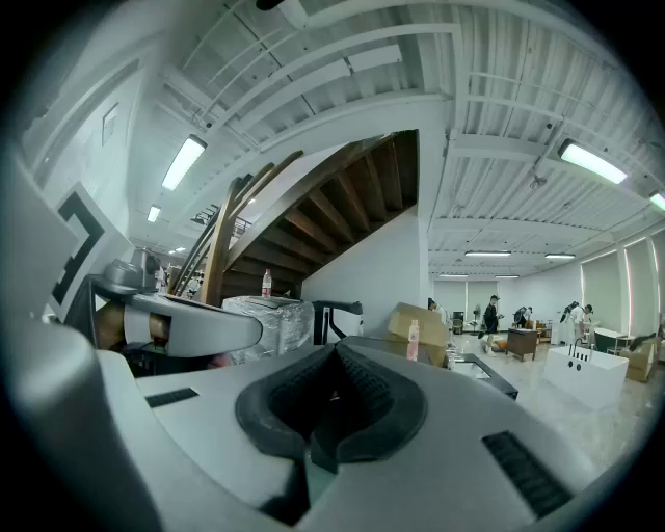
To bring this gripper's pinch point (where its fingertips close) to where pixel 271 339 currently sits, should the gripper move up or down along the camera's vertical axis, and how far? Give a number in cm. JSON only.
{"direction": "down", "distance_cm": 40.8}

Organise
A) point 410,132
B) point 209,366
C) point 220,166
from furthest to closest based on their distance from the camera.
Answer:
point 220,166
point 410,132
point 209,366

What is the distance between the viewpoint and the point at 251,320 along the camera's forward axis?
11.5 cm

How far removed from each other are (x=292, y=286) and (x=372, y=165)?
2.070 meters

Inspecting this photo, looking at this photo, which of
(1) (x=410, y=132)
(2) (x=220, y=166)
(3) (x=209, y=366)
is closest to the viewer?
(3) (x=209, y=366)

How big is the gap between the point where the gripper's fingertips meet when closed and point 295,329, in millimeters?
1027

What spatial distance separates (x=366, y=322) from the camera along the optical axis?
2.041m

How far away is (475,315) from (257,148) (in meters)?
6.663

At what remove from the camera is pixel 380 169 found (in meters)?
1.375

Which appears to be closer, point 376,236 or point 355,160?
point 355,160

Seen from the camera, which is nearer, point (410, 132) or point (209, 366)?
point (209, 366)

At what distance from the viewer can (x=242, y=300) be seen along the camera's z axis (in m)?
1.032

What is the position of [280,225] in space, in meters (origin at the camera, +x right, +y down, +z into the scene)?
(-0.553, -0.418, 1.473)

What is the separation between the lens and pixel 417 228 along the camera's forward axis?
2.043 meters

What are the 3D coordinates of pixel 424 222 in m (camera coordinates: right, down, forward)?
(1.385, -0.711, 2.220)

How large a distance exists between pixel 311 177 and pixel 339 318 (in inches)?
54.55

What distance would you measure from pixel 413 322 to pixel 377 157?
4.522ft

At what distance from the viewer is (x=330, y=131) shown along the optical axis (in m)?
0.967

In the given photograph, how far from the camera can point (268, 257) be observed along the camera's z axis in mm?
1660

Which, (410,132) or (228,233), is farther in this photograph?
(228,233)

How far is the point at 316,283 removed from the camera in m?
2.391

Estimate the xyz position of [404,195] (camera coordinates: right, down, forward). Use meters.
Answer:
(0.951, -1.003, 1.959)

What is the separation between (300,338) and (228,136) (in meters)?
2.030

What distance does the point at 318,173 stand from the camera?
1118 millimetres

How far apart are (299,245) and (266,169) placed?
2.938ft

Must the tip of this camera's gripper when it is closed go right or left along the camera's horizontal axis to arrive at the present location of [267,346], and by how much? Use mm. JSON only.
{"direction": "left", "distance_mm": 437}

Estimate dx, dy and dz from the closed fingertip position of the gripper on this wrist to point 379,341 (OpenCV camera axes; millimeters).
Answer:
(328, 485, 964)
